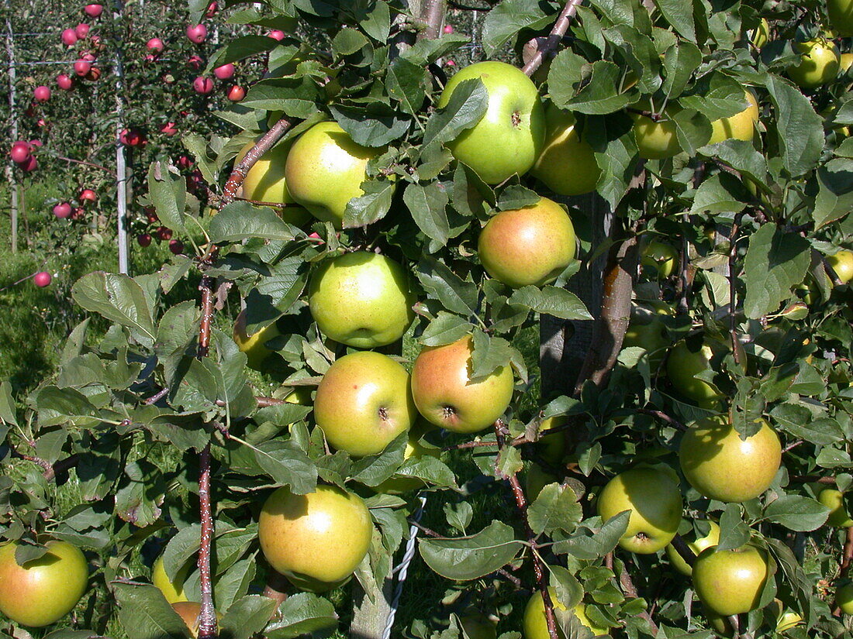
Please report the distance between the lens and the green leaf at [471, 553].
74.1 cm
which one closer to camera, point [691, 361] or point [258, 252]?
Point [258, 252]
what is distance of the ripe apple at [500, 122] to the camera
70.3 cm
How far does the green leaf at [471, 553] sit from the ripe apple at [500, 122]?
31.3 cm
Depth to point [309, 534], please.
73.4 cm
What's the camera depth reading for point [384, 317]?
76.6 cm
